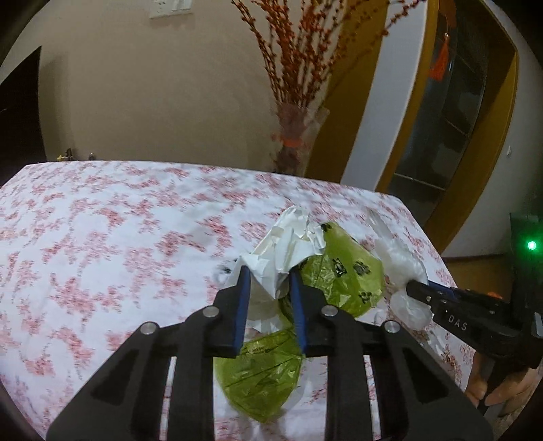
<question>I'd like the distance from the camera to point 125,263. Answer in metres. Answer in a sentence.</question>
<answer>Point 125,263 is at a depth of 0.190 metres.</answer>
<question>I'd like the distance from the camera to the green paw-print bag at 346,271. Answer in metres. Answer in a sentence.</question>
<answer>The green paw-print bag at 346,271 is at a depth of 0.141 metres.</answer>
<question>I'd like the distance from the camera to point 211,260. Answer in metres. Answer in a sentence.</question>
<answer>Point 211,260 is at a depth of 0.221 metres.</answer>
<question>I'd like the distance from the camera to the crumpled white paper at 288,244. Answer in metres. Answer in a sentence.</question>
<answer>The crumpled white paper at 288,244 is at a depth of 0.126 metres.</answer>
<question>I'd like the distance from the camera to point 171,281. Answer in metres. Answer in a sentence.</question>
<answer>Point 171,281 is at a depth of 0.190 metres.</answer>
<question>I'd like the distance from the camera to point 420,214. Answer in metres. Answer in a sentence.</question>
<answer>Point 420,214 is at a depth of 1.405 metres.</answer>
